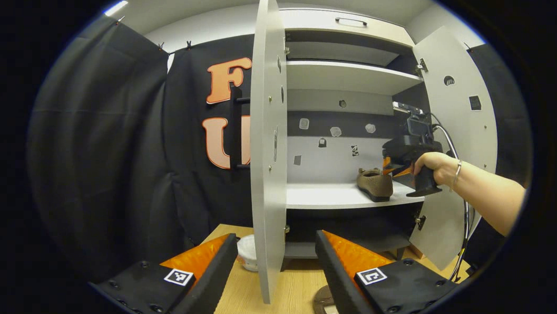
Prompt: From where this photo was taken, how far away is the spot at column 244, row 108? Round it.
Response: 84 centimetres

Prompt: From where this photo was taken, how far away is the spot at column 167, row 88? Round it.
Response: 86 centimetres

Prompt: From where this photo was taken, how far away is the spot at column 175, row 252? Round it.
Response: 76 centimetres

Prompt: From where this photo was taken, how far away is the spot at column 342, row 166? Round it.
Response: 72 centimetres

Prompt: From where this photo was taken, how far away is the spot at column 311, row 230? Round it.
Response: 56 centimetres

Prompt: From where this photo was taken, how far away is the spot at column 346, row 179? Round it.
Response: 73 centimetres

